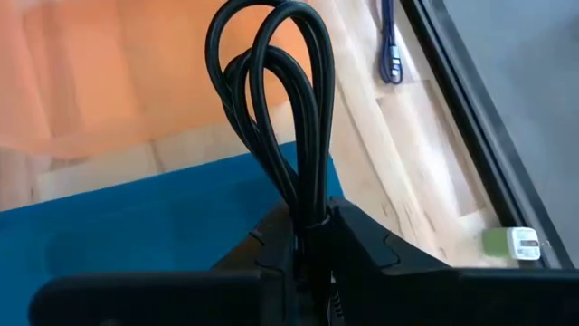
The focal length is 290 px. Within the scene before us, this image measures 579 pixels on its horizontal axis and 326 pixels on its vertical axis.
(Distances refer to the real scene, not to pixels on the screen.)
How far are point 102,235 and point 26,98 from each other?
0.490 feet

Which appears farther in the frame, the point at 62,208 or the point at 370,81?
the point at 370,81

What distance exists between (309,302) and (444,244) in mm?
294

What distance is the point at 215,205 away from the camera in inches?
11.26

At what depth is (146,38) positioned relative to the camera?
0.309 meters

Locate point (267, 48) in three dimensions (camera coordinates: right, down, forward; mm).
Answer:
(-6, -32, 81)

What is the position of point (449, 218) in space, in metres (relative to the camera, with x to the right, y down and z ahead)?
(0.185, 0.064, 0.336)

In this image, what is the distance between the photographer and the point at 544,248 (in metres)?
0.338

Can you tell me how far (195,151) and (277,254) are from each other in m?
0.248

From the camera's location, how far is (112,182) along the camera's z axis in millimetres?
270

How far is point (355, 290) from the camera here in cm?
7.4

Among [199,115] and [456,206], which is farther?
[456,206]

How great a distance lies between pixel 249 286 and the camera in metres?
0.035

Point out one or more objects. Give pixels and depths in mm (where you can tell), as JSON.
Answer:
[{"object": "looped black cable", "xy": [275, 118]}, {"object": "orange bin", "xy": [136, 73], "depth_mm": 298}]

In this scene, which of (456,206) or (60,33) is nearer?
(60,33)

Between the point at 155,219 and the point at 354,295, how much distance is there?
24.2 centimetres

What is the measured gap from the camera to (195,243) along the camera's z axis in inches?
10.79

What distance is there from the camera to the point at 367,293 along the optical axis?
2.59 inches
